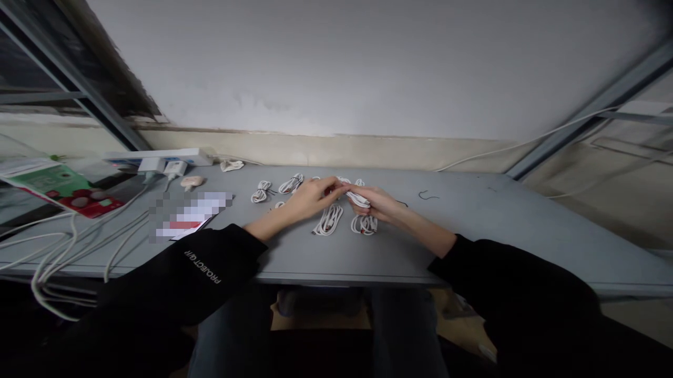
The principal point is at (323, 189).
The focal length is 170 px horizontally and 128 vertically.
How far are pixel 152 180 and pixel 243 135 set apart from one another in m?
0.274

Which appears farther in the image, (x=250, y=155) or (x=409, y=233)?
(x=250, y=155)

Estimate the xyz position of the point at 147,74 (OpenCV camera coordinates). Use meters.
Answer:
(-0.396, -0.344, 0.374)

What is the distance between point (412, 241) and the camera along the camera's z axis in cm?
28.4

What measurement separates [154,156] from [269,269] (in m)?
0.491

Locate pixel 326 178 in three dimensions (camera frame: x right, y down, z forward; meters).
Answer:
(0.006, -0.024, 0.276)

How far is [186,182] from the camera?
41.0cm

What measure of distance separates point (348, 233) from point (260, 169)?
14.59 inches

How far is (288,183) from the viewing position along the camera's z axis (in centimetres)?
40.6

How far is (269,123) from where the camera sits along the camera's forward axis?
0.443 meters

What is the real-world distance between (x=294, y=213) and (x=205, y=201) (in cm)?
23.0

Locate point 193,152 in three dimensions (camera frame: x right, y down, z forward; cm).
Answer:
(-34.6, -13.3, 44.2)

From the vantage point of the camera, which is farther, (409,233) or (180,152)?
(180,152)

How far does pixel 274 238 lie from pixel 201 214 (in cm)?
18.6

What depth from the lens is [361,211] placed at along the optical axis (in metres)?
0.291

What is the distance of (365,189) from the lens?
0.983ft

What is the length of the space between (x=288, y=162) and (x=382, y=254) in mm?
420

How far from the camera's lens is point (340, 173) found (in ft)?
1.707

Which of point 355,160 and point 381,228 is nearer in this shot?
point 381,228

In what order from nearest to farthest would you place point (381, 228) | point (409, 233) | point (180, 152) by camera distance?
point (409, 233) < point (381, 228) < point (180, 152)

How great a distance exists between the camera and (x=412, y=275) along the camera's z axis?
235 millimetres

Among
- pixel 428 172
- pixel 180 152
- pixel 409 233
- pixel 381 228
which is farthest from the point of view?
pixel 428 172

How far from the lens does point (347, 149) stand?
487mm
